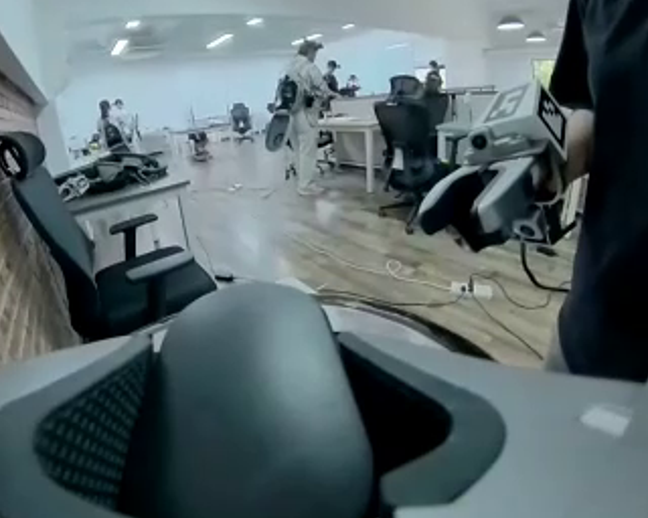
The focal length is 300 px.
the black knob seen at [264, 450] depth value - 0.08 m
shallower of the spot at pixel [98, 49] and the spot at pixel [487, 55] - the spot at pixel [98, 49]
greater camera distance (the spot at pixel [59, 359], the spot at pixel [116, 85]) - the spot at pixel [116, 85]
